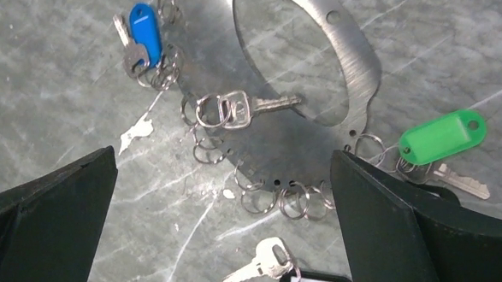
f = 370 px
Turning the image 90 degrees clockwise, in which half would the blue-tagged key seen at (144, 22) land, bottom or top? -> Top
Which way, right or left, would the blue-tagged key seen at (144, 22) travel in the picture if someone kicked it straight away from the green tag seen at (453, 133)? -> Left
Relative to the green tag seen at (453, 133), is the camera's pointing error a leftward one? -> Yes
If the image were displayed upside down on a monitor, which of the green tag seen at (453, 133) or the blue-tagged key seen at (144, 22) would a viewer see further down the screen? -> The blue-tagged key
